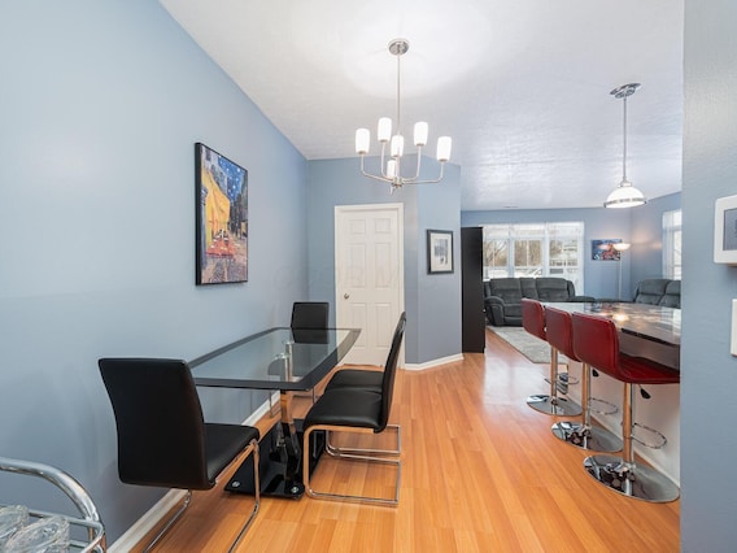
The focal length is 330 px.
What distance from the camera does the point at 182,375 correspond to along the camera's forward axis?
3.78ft

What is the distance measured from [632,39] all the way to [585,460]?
2.61m

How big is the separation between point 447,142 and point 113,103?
183cm

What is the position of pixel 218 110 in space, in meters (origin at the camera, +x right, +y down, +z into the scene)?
(-1.03, -1.14, 2.22)

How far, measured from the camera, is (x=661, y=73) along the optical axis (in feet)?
8.06

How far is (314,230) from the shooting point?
13.7ft

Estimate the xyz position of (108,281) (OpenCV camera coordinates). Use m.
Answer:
(-1.12, 0.02, 1.36)

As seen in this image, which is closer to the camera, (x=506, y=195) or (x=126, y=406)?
(x=126, y=406)

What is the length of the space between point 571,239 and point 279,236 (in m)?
7.34

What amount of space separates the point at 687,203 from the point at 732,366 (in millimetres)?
386

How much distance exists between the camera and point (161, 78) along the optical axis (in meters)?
1.69

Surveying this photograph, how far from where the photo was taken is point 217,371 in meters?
1.71

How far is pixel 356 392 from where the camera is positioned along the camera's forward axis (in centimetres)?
212

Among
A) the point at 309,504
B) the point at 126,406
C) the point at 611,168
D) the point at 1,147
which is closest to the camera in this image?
the point at 1,147

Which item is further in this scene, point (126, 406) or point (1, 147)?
point (126, 406)

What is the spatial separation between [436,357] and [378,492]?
2.52 m

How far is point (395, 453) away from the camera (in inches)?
88.4

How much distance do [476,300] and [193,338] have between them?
383 cm

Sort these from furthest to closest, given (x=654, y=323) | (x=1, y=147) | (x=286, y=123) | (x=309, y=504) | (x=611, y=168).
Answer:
1. (x=611, y=168)
2. (x=286, y=123)
3. (x=654, y=323)
4. (x=309, y=504)
5. (x=1, y=147)

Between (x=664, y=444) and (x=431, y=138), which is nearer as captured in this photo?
(x=664, y=444)

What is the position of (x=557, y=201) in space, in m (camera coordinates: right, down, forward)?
(3.93, -1.57, 7.10)

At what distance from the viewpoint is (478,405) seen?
9.93 feet

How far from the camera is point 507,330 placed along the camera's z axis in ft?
21.5
